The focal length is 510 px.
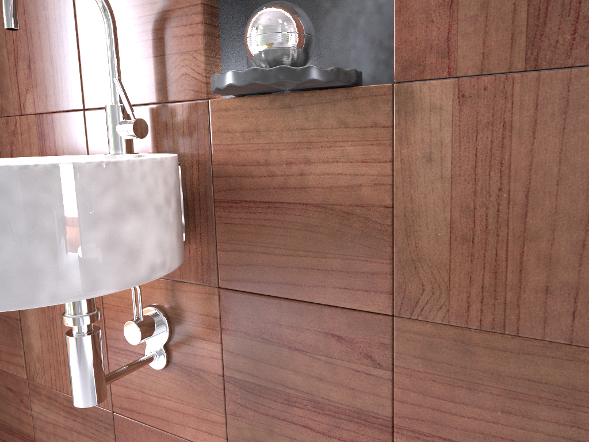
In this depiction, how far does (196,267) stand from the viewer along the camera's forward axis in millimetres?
900

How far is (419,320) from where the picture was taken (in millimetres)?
697

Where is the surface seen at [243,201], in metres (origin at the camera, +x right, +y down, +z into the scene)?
(-0.08, -0.03, 0.82)

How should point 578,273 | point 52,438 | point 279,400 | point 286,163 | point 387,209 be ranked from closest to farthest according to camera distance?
point 578,273
point 387,209
point 286,163
point 279,400
point 52,438

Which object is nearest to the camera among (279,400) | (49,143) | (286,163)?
(286,163)

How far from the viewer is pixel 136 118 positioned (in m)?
0.85

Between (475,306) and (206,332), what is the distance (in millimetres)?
476

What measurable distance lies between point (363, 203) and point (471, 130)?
17cm

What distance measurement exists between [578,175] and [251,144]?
45cm

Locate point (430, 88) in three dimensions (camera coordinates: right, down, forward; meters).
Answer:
(0.17, -0.17, 0.64)

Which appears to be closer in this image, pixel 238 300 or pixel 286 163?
pixel 286 163

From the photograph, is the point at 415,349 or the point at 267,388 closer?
the point at 415,349

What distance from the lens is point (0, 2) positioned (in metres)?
1.08

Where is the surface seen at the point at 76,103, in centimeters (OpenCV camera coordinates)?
(-43, -23, 100)

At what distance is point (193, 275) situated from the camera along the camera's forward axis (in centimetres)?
91

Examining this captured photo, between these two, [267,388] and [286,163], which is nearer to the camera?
[286,163]

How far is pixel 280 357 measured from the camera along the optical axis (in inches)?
32.7

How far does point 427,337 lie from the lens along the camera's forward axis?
27.3 inches

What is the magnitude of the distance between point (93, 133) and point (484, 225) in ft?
2.43

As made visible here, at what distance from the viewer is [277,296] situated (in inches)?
32.4

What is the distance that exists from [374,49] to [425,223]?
299 millimetres

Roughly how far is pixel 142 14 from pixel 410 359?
28.0 inches

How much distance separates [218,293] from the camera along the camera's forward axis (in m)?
0.88
